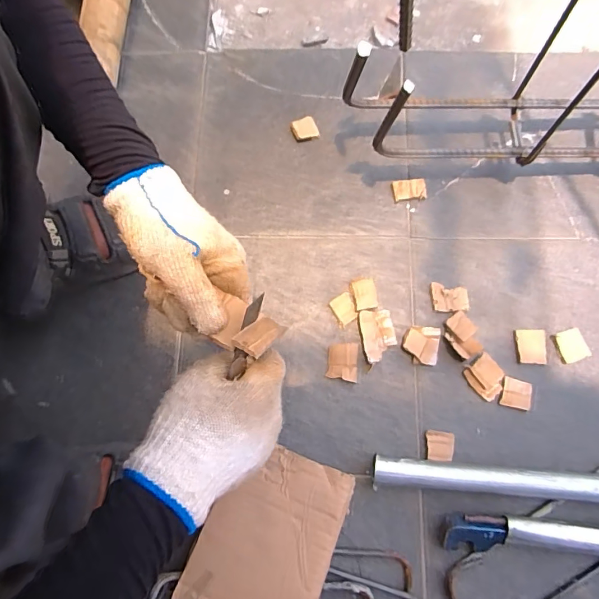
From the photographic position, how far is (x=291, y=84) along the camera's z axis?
623 millimetres

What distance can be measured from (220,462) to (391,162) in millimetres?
454

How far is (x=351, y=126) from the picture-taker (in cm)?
59.9

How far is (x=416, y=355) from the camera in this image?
0.51 metres

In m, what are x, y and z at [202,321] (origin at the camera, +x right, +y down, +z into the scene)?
(-0.074, 0.017, 0.323)

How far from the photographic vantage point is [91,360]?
0.56m

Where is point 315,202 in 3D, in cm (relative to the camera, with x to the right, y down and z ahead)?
(2.3, -13.4, 57.8)

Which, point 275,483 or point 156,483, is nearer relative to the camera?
point 156,483

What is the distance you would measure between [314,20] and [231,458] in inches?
26.44

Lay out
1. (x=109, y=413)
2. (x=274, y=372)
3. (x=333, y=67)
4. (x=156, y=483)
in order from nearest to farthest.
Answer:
(x=156, y=483)
(x=274, y=372)
(x=109, y=413)
(x=333, y=67)

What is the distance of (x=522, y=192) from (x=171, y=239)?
48.4 cm

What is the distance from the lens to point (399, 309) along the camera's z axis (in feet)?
1.77

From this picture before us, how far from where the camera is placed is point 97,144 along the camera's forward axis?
0.31 meters

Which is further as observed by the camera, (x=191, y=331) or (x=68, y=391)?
(x=68, y=391)

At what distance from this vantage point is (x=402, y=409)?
1.689 ft

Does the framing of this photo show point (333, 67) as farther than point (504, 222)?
Yes

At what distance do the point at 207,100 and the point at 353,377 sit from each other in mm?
449

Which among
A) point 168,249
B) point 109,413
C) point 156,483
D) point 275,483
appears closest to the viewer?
point 156,483

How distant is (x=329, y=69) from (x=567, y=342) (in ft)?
1.65

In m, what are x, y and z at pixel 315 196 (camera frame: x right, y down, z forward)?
(0.022, -0.143, 0.580)

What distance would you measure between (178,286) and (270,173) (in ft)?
1.06

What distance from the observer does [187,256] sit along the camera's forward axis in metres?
0.31

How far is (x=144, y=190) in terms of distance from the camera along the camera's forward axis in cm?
31.2
